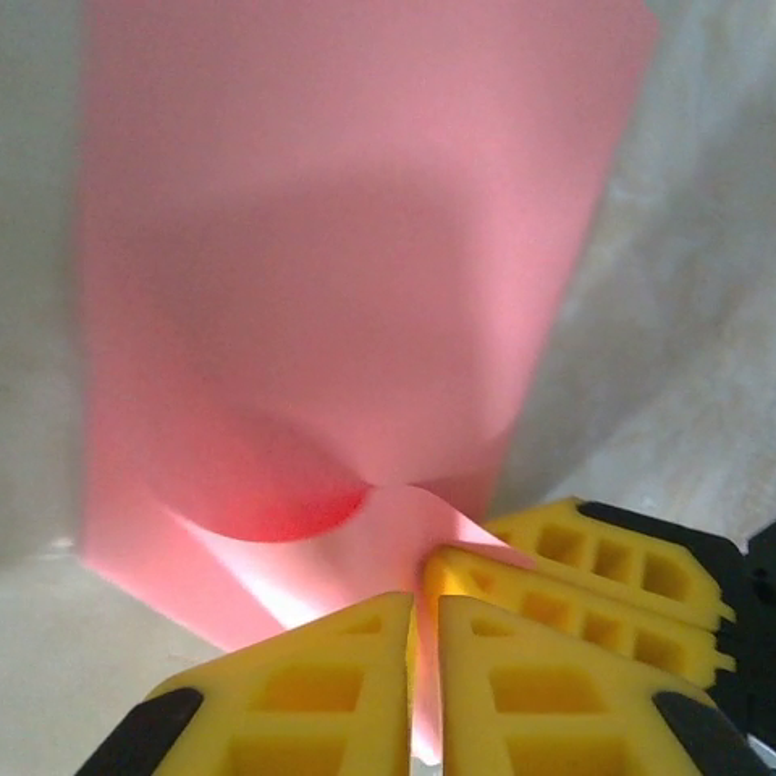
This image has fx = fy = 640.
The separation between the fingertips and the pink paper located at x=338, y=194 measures 7 cm.
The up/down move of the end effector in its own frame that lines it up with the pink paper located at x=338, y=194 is 6 cm up.
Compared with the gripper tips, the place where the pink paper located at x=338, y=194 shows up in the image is higher.
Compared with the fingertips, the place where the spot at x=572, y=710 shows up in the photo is lower.
